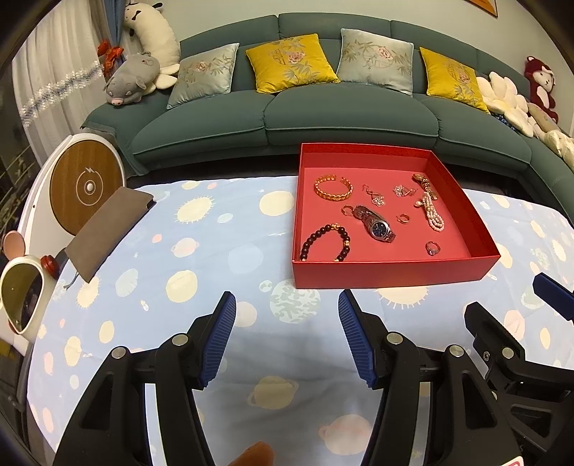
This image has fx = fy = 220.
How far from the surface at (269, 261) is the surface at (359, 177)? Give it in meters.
roughly 0.212 m
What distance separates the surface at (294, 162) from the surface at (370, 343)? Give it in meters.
That's roughly 1.159 m.
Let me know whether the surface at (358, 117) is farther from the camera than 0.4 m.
yes
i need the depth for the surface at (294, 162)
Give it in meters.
That's 1.138 m.
